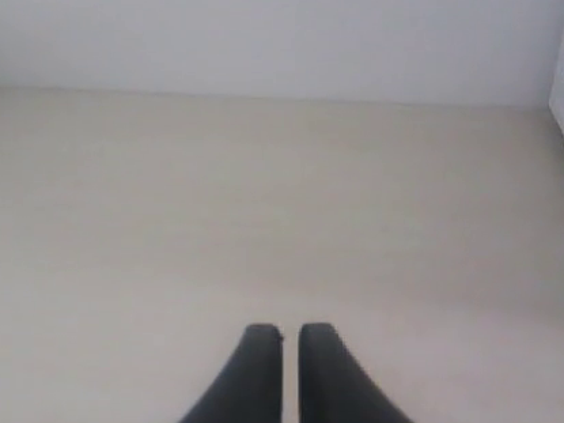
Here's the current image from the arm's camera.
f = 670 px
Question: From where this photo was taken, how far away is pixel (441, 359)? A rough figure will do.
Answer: Approx. 0.37 meters.

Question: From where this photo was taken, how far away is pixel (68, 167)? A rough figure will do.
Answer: Approx. 0.58 meters.

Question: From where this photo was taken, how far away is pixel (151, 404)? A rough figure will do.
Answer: Approx. 0.35 meters.

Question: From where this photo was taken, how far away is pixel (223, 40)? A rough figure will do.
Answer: Approx. 0.67 meters.

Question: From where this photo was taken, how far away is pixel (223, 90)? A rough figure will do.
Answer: Approx. 0.70 meters.

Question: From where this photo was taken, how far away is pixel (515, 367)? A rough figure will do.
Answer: Approx. 0.37 meters.

